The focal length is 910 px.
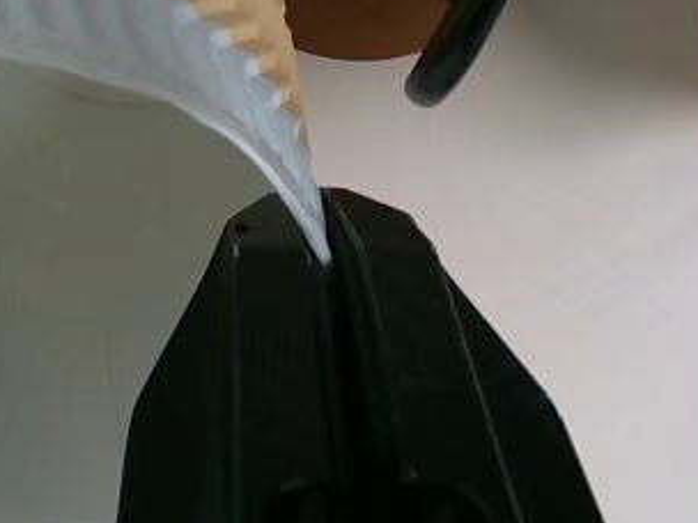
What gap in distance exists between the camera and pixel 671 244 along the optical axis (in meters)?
0.290

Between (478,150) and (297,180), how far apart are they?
21.1 centimetres

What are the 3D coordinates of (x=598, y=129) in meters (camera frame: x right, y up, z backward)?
(0.072, 0.039, -0.277)

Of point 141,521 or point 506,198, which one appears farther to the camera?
point 506,198

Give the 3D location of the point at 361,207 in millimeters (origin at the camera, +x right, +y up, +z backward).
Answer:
(1, 5, -85)

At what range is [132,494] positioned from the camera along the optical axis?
2.42 inches

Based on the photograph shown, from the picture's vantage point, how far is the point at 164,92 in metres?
0.073

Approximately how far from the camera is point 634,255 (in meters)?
0.294

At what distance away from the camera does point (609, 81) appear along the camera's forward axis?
27.0cm

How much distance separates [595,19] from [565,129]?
34 millimetres

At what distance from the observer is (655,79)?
0.881 feet

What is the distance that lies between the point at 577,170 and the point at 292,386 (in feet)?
0.764

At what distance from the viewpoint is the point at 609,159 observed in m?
0.281

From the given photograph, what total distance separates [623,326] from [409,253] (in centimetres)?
24.2

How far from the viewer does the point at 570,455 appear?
0.068 meters

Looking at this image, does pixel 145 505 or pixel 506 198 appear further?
pixel 506 198

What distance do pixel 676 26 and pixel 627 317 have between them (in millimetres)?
93

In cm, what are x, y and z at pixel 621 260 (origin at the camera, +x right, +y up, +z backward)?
(8.2, 0.1, -29.5)

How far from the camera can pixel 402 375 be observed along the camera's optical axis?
0.221 feet
